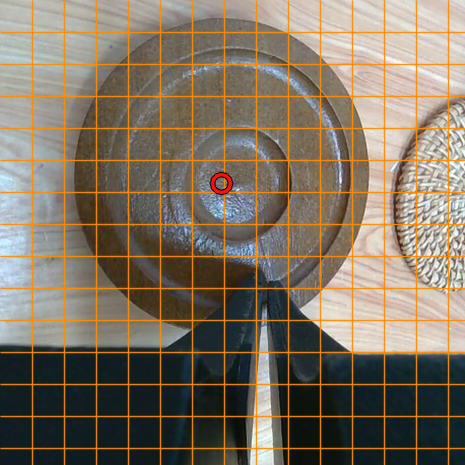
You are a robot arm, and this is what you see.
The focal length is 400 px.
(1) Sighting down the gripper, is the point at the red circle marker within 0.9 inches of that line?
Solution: No
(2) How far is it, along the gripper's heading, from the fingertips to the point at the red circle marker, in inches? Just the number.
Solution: 0.9
